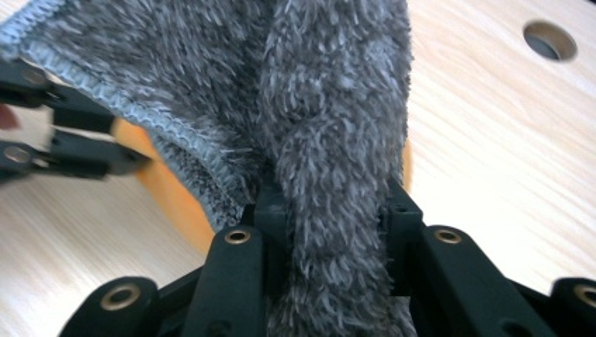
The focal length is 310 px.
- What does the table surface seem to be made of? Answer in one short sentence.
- It looks like light-coloured wood or a wood-effect laminate.
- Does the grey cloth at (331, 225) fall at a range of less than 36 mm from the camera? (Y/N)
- N
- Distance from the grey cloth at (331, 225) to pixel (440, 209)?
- Around 156 mm
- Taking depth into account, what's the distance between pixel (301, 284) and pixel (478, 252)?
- Around 41 mm
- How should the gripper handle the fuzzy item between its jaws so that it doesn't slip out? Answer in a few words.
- Pinch it firmly
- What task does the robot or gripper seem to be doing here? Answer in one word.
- Wiping
